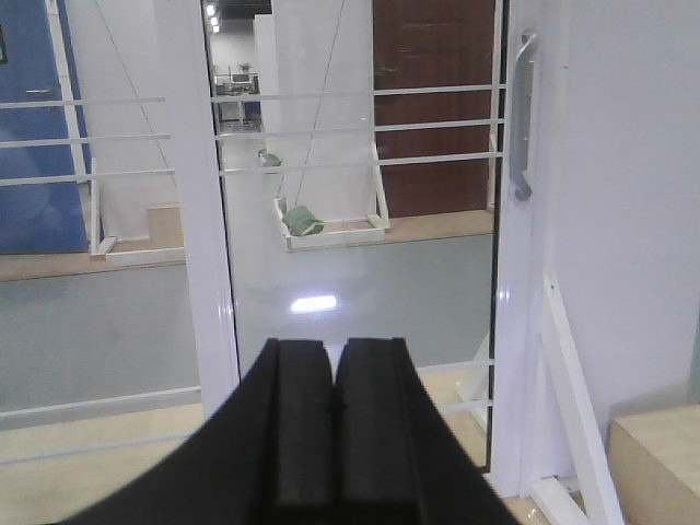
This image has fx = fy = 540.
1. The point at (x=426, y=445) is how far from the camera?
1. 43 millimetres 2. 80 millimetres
2. 80 millimetres
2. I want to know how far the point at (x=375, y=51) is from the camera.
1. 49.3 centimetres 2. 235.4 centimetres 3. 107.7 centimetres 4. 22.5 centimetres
3. 107.7 centimetres
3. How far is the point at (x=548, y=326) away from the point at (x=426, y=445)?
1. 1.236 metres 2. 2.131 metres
1. 1.236 metres
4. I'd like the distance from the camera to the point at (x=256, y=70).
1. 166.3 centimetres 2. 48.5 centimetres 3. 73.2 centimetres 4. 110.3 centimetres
4. 110.3 centimetres
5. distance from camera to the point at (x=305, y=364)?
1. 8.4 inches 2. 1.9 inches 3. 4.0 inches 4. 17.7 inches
3. 4.0 inches
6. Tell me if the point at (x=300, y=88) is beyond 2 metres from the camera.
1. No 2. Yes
1. No
